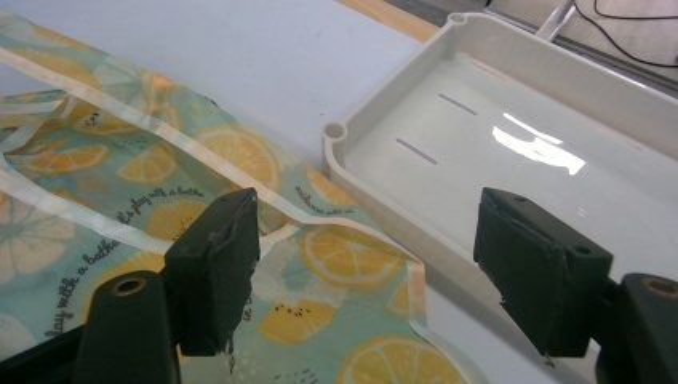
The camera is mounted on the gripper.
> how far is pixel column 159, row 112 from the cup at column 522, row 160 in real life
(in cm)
No cup visible.
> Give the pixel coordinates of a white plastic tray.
column 400, row 216
